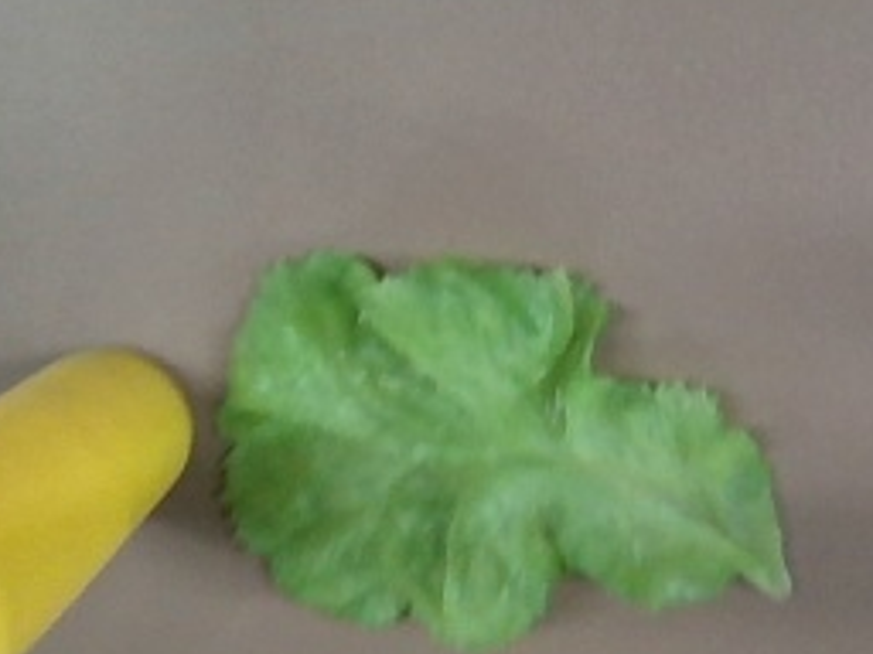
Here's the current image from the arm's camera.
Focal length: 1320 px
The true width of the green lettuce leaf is 10 cm.
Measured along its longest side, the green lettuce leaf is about 15 cm.
